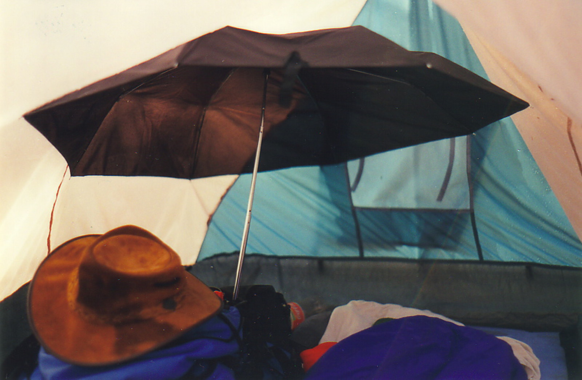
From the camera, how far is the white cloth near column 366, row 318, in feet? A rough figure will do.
4 feet
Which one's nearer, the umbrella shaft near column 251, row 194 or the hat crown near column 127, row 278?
the hat crown
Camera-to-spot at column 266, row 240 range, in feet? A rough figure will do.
5 feet
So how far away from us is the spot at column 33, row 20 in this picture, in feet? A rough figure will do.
4 feet
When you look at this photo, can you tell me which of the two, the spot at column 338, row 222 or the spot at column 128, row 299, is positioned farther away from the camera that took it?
the spot at column 338, row 222
